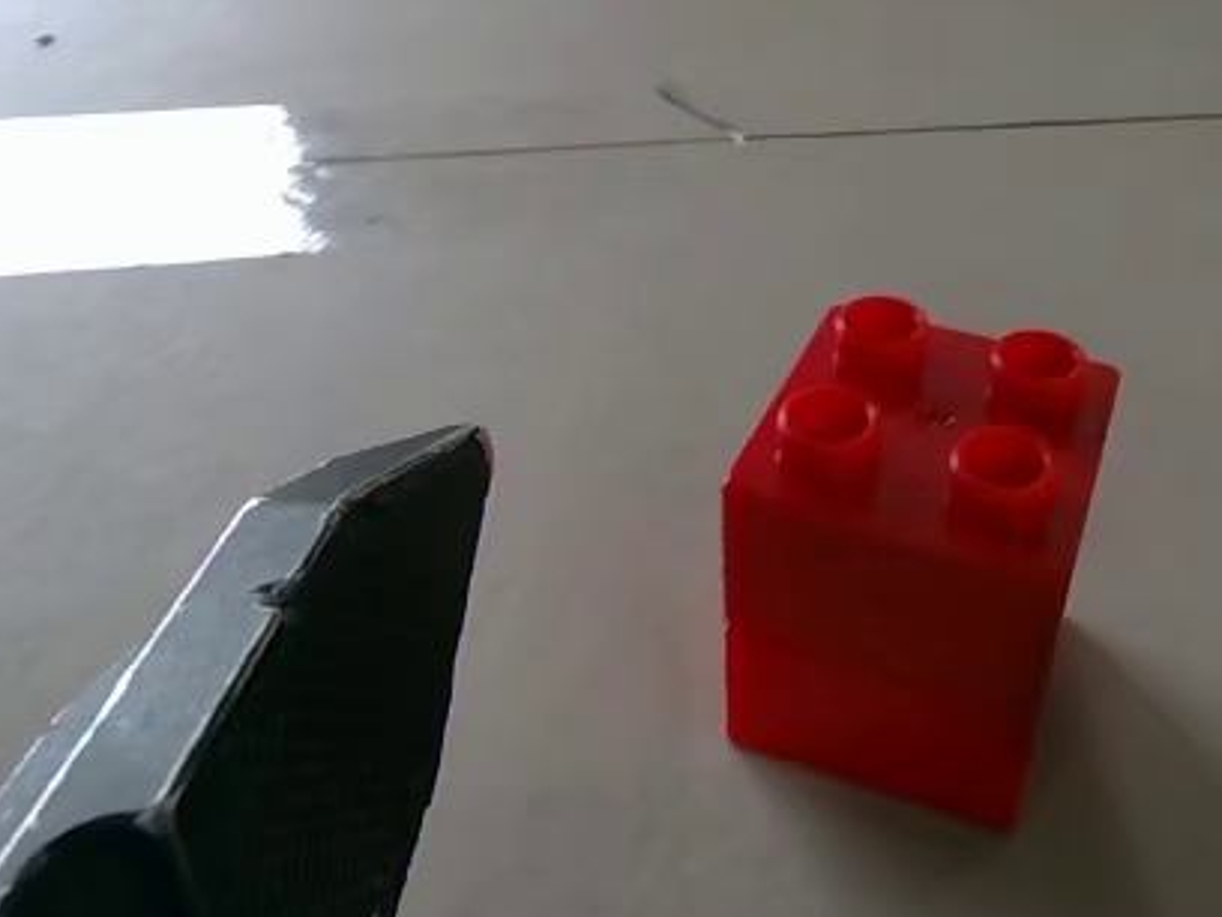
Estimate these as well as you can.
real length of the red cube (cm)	4.8
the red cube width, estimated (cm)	3.1
